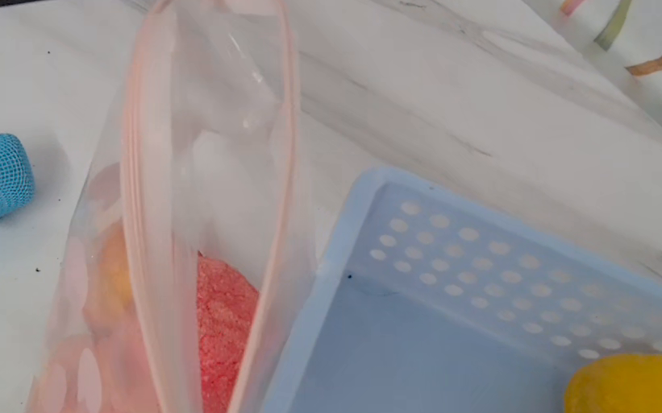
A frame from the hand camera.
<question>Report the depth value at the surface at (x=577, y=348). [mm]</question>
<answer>315 mm.</answer>
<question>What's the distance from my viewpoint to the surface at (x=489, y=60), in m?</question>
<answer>0.448 m.</answer>
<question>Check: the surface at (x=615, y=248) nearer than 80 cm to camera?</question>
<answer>Yes.</answer>
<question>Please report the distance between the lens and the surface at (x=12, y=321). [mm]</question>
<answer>265 mm.</answer>
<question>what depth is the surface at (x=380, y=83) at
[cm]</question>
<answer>41.4 cm.</answer>
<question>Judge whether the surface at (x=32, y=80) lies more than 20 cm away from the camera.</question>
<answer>Yes.</answer>
